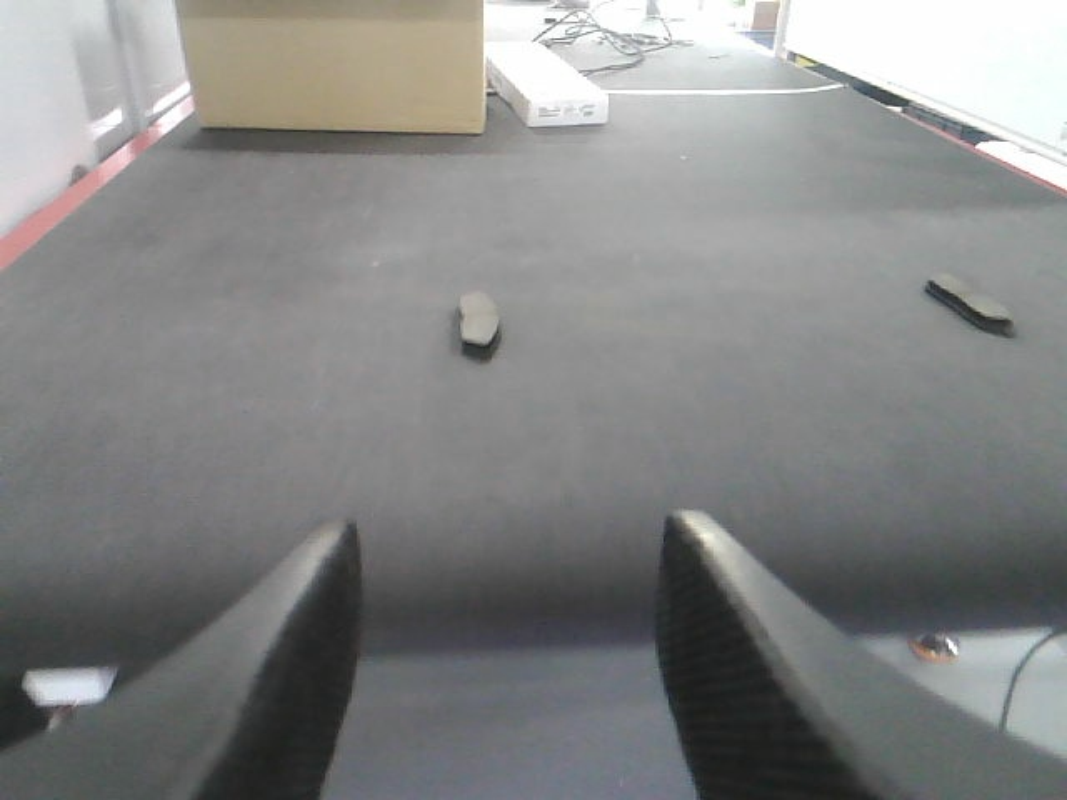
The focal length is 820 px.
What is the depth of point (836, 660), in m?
0.082
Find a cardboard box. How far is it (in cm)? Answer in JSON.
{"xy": [312, 65], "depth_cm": 126.9}
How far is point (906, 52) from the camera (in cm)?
157.1
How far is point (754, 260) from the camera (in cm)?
74.0
